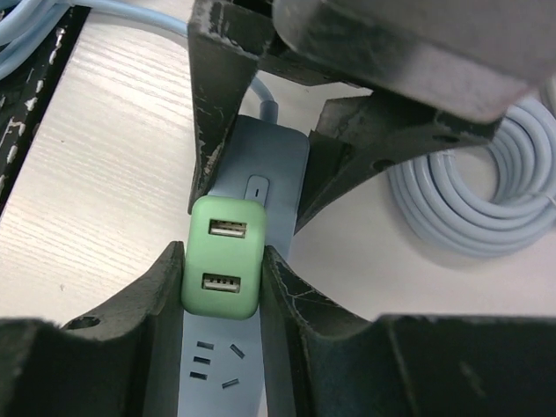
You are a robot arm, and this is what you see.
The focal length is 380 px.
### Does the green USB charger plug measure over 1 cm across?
yes

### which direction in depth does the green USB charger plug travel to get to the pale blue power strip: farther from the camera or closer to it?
farther

